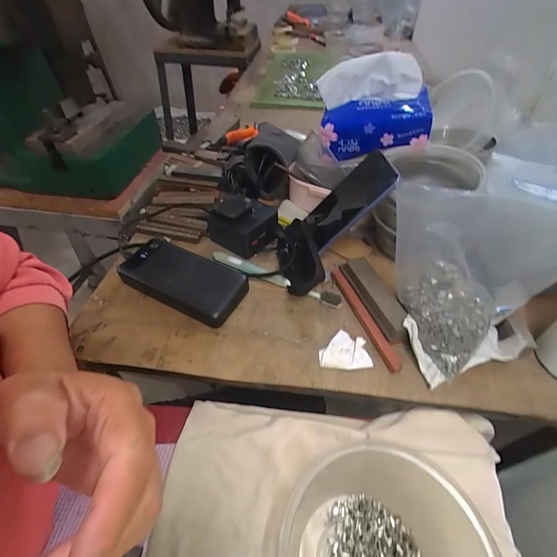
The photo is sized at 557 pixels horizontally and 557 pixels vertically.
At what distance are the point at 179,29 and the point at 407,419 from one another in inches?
79.38

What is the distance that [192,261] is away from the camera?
1.341ft

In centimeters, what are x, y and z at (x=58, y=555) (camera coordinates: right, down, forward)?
(-7.7, 9.7, 11.2)

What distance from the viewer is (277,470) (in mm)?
291

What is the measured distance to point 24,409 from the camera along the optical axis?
121 mm

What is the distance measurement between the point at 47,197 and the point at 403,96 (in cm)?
63.7

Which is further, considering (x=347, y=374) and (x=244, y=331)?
(x=244, y=331)

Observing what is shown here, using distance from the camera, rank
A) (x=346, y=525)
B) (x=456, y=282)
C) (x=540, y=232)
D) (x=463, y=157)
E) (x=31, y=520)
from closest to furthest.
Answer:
(x=31, y=520)
(x=346, y=525)
(x=540, y=232)
(x=456, y=282)
(x=463, y=157)

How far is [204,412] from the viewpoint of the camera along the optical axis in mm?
331

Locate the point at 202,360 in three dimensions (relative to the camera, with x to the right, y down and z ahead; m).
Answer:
(-0.081, 0.088, 0.342)

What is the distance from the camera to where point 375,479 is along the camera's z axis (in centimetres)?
29.2

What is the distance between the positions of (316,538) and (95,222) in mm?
595

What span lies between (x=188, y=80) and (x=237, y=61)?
1.886 feet

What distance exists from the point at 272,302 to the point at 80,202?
1.482ft

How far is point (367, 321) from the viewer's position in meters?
0.36

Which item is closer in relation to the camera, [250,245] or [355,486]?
[355,486]

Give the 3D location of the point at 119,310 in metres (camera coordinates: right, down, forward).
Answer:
(-0.194, 0.039, 0.387)

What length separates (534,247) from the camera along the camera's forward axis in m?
0.31

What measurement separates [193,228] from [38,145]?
329mm

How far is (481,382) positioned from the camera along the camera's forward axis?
1.065 feet

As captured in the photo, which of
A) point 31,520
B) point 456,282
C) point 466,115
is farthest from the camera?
point 466,115

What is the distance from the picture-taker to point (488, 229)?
0.32 metres
